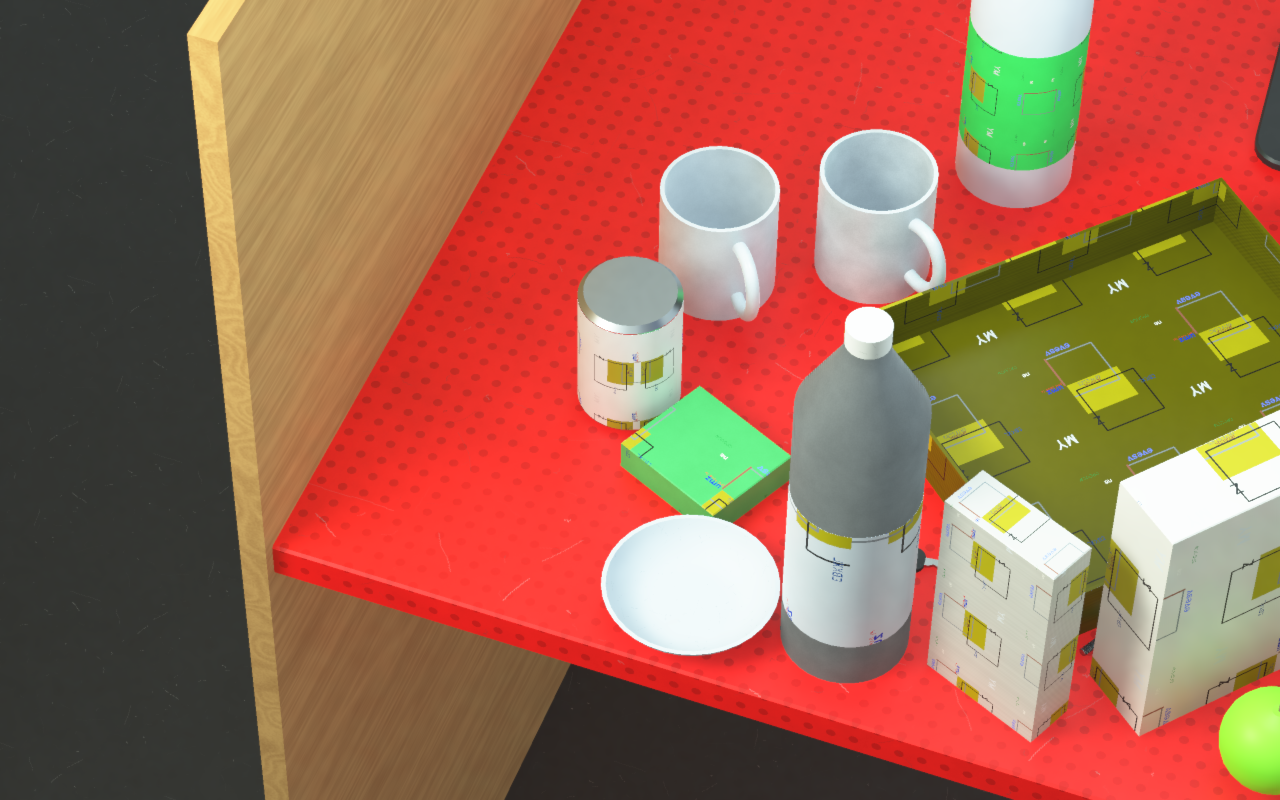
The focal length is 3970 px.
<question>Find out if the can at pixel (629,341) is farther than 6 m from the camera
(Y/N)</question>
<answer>N</answer>
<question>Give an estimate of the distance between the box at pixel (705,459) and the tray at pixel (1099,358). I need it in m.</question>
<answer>0.31</answer>
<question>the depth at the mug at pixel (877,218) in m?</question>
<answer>2.84</answer>
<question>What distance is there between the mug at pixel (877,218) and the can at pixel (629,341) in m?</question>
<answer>0.22</answer>
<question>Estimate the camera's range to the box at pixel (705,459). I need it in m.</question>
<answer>2.77</answer>
